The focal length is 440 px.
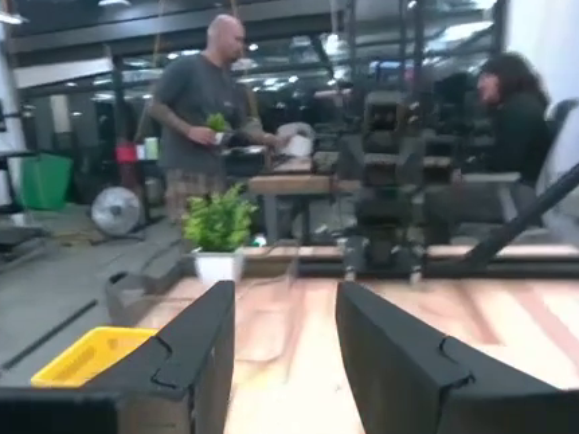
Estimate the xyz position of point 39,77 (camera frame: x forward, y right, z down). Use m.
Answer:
(4.486, -2.704, -1.516)

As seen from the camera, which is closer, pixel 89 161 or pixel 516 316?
pixel 516 316

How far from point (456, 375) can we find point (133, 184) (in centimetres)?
452.3

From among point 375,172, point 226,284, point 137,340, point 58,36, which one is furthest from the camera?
point 58,36

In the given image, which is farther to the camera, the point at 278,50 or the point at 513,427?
the point at 278,50

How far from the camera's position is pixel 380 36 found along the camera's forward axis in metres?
4.041

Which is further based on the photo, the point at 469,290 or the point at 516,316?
the point at 469,290

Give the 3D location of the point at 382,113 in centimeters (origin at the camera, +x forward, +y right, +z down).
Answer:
(59.9, 12.2, -13.8)

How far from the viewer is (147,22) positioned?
14.081 ft

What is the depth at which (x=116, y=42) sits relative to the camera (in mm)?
4362

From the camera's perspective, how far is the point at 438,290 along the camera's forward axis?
697 millimetres

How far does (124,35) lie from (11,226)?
2.217 m

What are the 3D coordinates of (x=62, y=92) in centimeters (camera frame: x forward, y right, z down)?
(449.8, -245.0, -135.1)

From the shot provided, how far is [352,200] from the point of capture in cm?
73.9

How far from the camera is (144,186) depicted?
14.242 ft

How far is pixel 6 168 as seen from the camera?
3889 millimetres

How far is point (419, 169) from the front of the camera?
0.574 metres

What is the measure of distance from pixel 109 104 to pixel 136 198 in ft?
3.881

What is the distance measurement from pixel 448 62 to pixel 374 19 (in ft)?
2.506

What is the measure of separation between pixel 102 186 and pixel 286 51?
2.418 meters

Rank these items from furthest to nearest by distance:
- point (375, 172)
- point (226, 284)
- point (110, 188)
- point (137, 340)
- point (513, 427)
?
point (110, 188) > point (375, 172) > point (137, 340) > point (226, 284) > point (513, 427)

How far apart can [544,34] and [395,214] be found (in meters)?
3.604

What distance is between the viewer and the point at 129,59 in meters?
4.389
